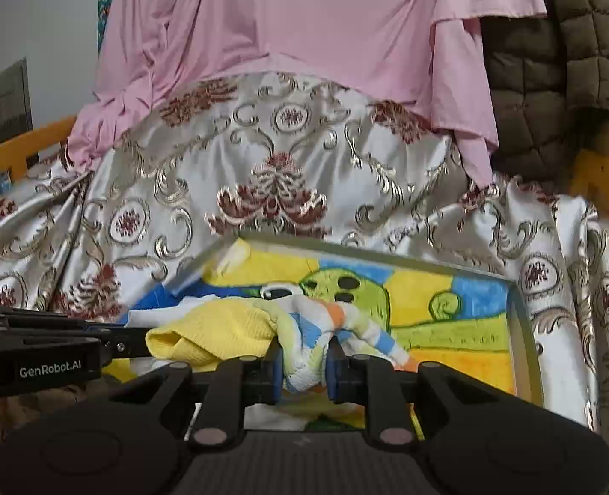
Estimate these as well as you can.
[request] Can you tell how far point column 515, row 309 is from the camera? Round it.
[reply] 27cm
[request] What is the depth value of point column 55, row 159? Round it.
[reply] 50cm
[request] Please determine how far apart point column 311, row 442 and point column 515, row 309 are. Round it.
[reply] 31cm
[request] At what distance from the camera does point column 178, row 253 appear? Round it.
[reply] 39cm
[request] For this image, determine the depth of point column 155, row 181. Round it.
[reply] 43cm
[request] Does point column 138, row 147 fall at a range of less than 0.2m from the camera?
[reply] no
